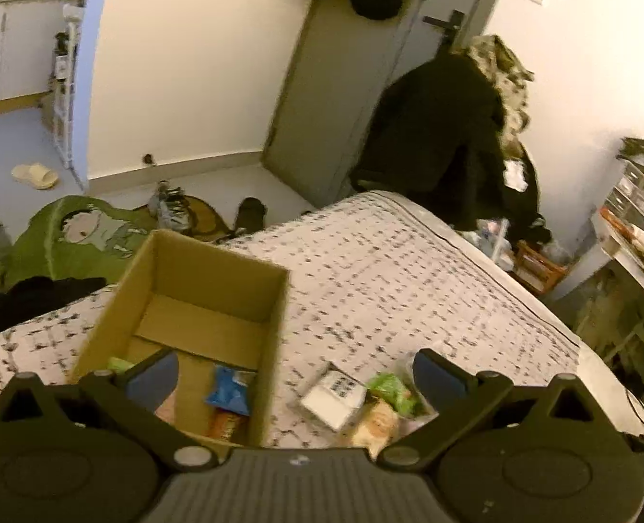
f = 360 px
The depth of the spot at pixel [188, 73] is 1.18 m.
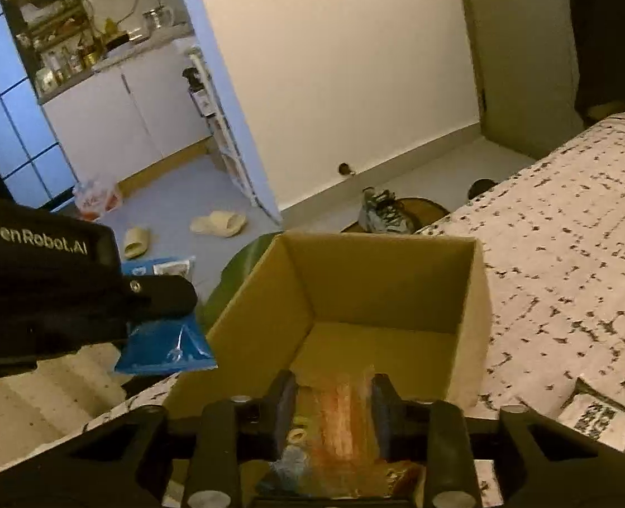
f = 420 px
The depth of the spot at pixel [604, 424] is 0.19 m.
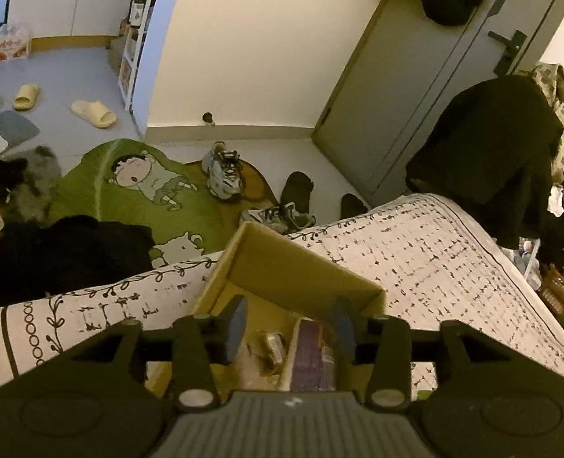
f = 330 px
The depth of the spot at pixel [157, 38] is 1.01 m.
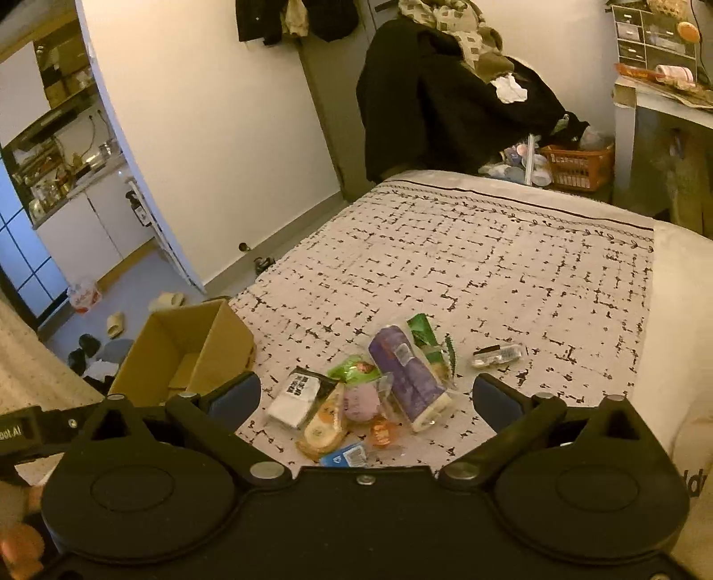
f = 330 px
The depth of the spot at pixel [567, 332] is 0.32 m.
